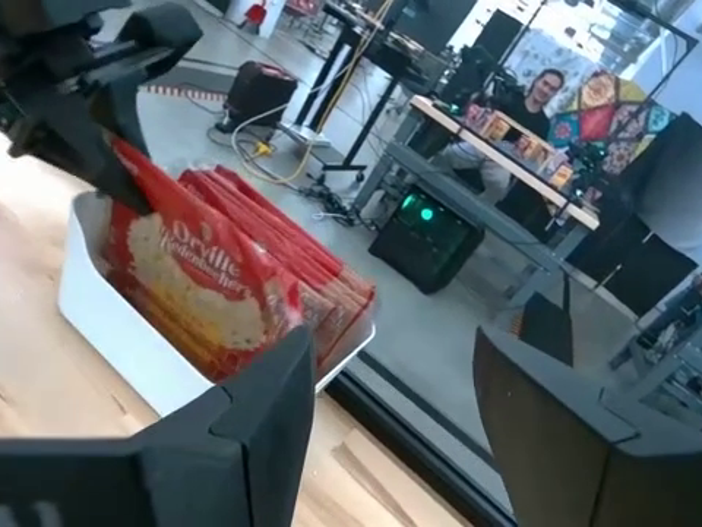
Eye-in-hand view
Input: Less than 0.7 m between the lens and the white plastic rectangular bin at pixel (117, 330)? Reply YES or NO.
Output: YES
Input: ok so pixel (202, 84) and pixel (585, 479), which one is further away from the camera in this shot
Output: Pixel (202, 84)
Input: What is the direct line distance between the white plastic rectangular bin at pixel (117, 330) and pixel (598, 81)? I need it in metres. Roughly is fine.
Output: 3.7 m
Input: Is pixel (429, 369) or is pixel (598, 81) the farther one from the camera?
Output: Pixel (598, 81)
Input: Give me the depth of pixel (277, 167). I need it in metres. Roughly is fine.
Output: 3.0 m
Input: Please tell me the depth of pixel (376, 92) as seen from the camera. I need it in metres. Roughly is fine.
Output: 3.4 m
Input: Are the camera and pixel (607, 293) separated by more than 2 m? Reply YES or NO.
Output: YES
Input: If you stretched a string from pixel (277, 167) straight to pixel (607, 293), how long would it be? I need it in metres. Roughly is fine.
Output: 2.8 m
